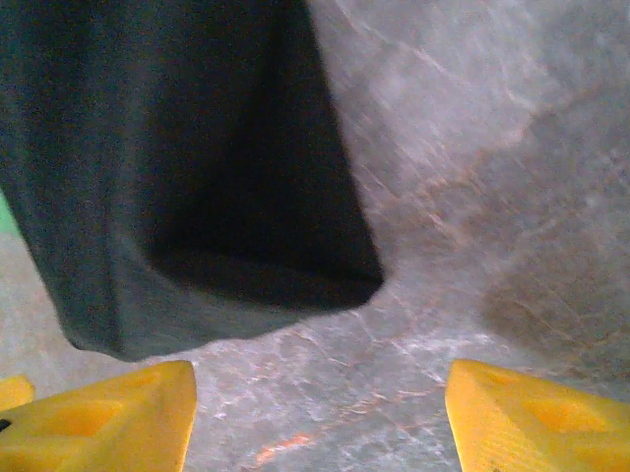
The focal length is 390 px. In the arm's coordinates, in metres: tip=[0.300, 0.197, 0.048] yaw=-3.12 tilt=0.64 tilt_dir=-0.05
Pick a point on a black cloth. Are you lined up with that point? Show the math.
Black cloth: pixel (202, 179)
Spot straight below the gripper: (384, 313)
Gap right in the picture ≈ -0.057 m
Gap up in the picture ≈ 0.037 m
Picture right, in the arm's axes = (cos(yaw), sin(yaw)) = (cos(-3.12), sin(-3.12)) = (-1.000, -0.022)
Picture up, in the arm's axes = (-sin(yaw), cos(yaw)) = (0.022, -1.000)
Move = gap right * picture right + gap up * picture up = -0.057 * (-1.000, -0.022) + 0.037 * (0.022, -1.000) = (0.058, -0.036) m
Target = tip + move = (0.300, 0.197) + (0.058, -0.036) = (0.358, 0.161) m
Length of the move = sqrt(0.058^2 + (-0.036)^2) = 0.068 m
Lined up (within 0.02 m)? 0.068 >= 0.02, so no
